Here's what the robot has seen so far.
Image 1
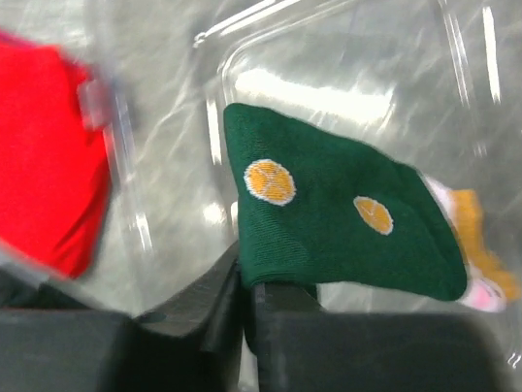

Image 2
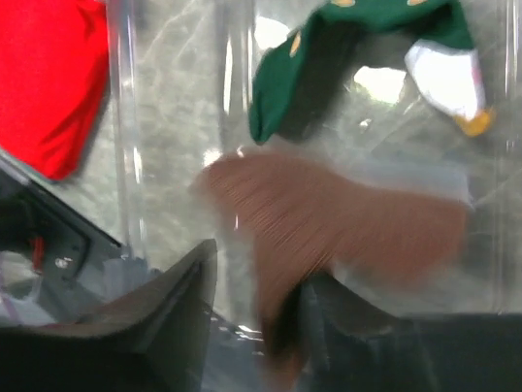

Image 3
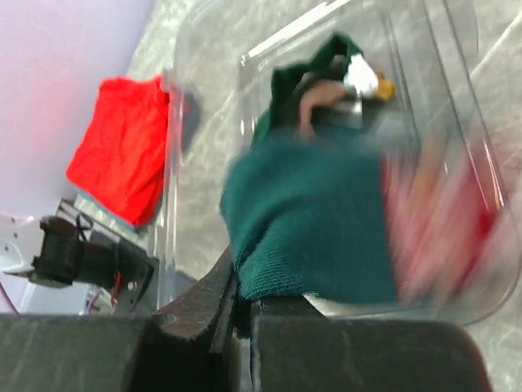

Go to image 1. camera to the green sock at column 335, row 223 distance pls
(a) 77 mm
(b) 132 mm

b

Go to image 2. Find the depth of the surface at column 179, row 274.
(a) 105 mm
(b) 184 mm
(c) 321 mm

a

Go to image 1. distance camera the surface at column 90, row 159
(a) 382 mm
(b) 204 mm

a

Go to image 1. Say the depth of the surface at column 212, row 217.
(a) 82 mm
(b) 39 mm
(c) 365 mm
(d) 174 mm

c

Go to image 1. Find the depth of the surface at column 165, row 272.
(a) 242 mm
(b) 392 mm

b

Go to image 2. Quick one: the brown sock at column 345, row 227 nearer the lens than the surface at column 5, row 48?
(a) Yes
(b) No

a

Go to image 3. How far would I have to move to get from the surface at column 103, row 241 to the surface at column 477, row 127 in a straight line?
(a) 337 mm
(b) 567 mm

b

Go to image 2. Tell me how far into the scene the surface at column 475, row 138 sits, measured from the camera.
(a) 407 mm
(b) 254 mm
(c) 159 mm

b

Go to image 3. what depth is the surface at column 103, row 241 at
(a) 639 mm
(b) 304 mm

a

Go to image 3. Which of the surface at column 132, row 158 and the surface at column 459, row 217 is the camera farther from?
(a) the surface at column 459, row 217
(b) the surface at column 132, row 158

b

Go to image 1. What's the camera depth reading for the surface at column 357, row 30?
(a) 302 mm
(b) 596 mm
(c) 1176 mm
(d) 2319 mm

a

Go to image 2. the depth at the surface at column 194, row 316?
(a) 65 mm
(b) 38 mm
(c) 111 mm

c

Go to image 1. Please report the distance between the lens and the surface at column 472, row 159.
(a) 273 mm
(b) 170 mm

a

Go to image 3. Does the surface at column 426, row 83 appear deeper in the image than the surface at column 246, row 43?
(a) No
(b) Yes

a

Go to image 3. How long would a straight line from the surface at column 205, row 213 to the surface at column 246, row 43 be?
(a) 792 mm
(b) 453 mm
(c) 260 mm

c

